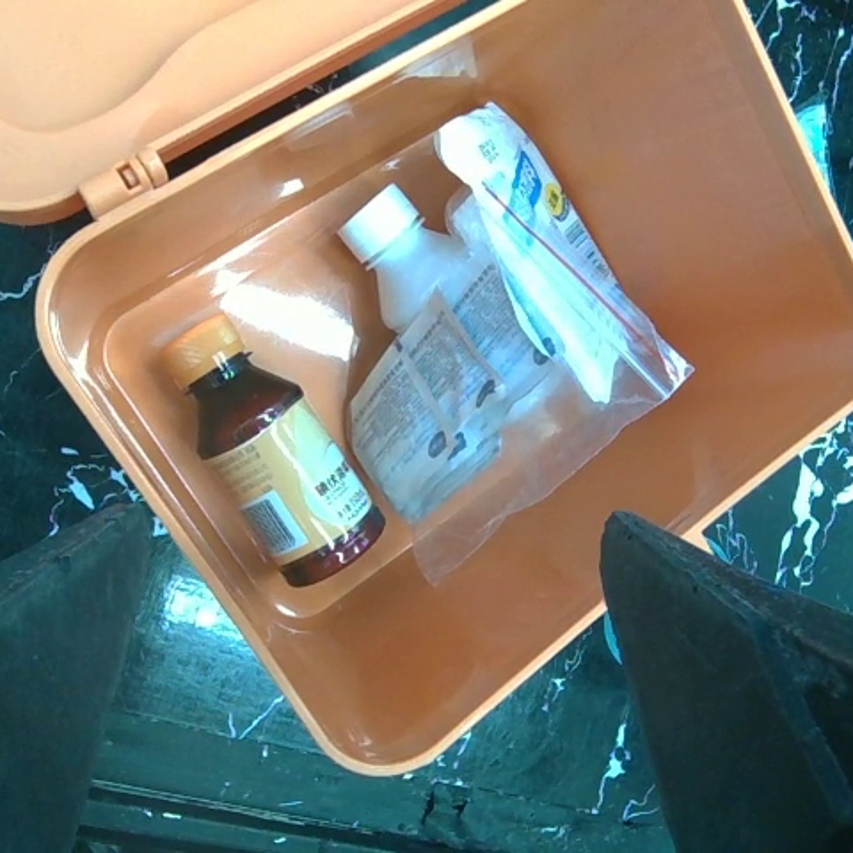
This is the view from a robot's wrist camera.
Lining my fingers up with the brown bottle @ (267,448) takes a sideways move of 0.037 m left.
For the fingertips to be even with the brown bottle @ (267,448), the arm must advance 0.082 m.
